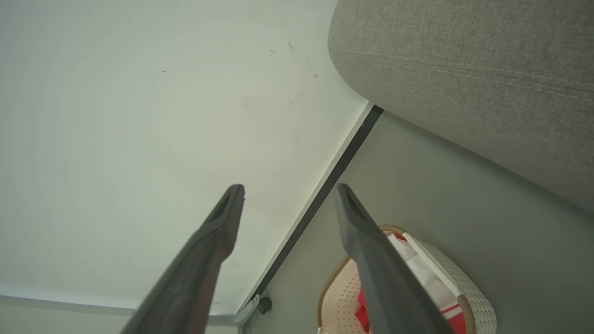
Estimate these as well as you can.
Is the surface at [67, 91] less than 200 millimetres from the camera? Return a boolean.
false
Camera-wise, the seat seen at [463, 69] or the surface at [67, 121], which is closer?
The seat seen at [463, 69], it seems.
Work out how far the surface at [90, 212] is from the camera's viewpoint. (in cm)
I'd estimate 63.6 centimetres.
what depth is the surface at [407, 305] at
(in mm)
58 millimetres, roughly.
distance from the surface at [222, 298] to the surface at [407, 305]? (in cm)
Roughly 110.6 centimetres in a straight line.
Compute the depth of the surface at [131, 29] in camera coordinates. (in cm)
Close to 44.2 centimetres.
